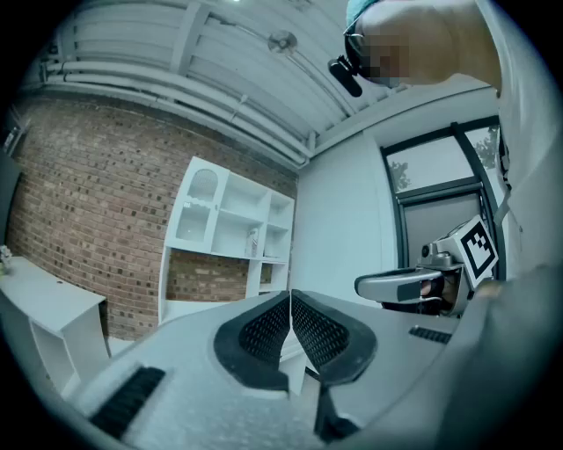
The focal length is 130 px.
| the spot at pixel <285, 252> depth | 1.260 meters. |
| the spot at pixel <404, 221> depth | 0.990 meters. |
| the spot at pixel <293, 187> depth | 1.856 meters. |
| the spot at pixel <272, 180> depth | 1.632 meters. |
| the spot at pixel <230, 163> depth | 1.300 meters. |
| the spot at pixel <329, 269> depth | 1.205 meters. |
